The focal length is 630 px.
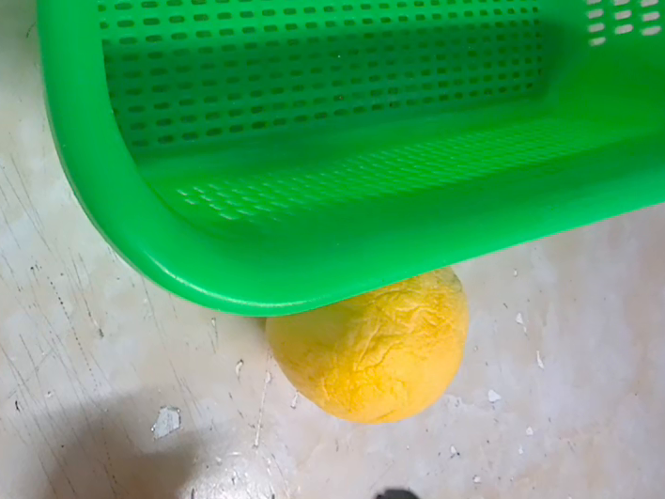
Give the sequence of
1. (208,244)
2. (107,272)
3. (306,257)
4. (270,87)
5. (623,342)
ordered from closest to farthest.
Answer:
(208,244)
(306,257)
(107,272)
(270,87)
(623,342)

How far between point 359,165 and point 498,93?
0.138 metres

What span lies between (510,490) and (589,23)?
0.791ft

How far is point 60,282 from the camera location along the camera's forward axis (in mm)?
227

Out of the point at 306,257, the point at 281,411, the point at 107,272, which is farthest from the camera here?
the point at 281,411

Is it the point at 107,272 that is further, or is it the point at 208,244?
the point at 107,272

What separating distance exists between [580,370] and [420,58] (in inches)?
8.09

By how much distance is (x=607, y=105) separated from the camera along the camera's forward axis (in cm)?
39.7

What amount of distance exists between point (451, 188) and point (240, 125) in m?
0.084

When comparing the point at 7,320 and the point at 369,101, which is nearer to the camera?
the point at 7,320

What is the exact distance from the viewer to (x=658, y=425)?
496mm

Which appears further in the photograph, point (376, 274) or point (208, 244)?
point (376, 274)

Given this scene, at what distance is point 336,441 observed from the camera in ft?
1.065

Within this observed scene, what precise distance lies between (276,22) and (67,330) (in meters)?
0.154

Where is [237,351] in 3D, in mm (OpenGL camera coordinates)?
(-42, -42, -284)

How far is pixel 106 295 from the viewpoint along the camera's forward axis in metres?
0.240

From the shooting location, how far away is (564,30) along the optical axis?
0.404 meters

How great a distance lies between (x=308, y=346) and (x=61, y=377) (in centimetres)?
9.5

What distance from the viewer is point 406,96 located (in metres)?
0.335

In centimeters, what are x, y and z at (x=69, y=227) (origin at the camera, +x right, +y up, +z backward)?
(-9.9, 0.7, -22.8)

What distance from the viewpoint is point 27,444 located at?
22.3cm

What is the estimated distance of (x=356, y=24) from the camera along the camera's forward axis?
1.020 ft

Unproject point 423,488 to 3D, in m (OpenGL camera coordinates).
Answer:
(0.039, -0.110, -0.363)
